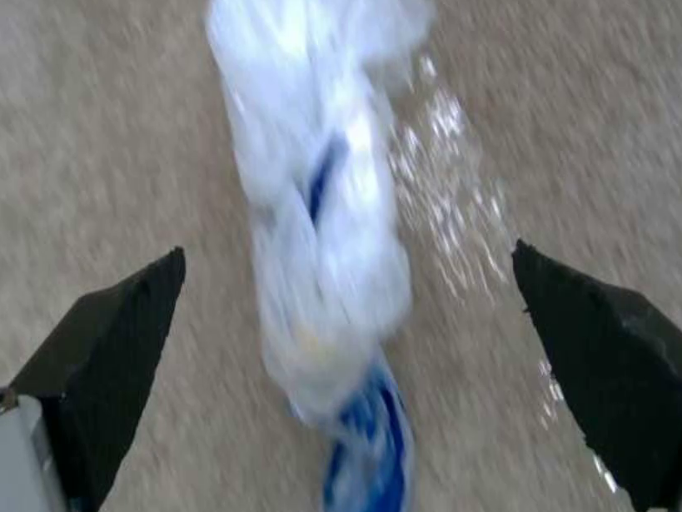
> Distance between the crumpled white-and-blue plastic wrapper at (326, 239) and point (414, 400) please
7.5 cm.
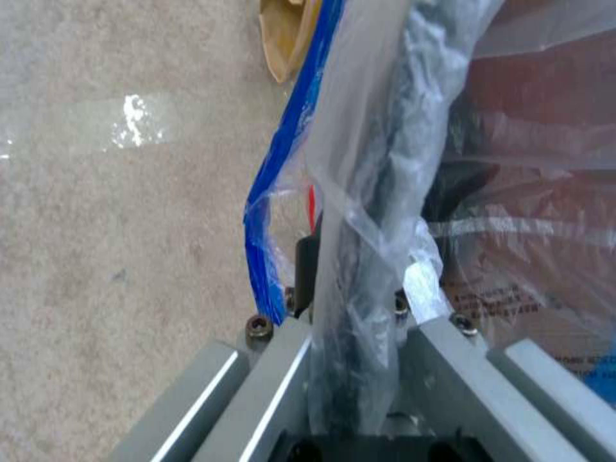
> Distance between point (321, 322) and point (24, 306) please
40.5 cm.
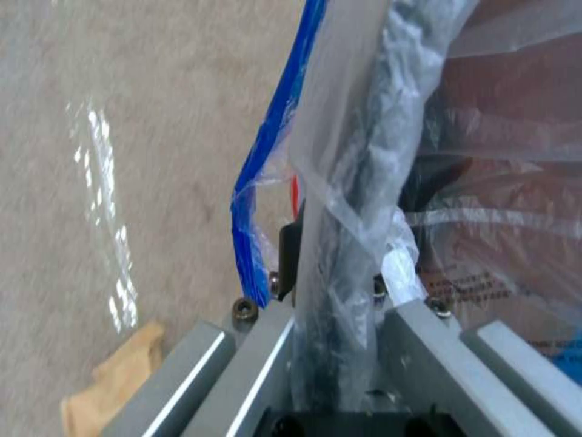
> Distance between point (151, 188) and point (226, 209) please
10.0 cm.
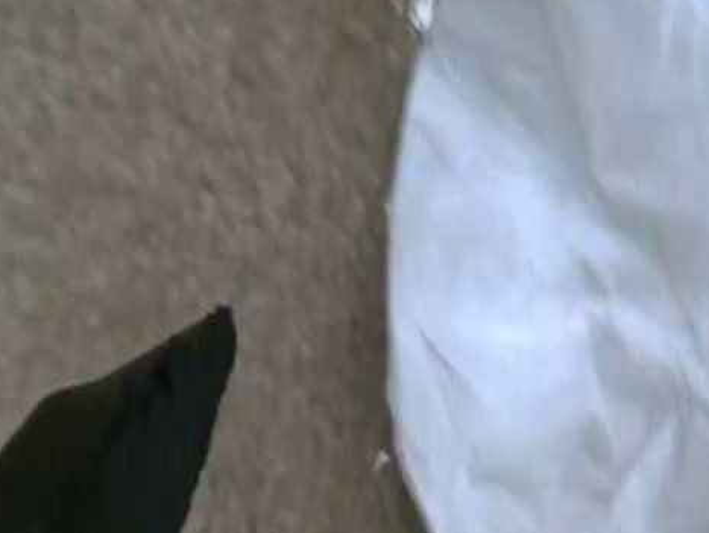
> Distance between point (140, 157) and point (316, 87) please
3.2 cm.
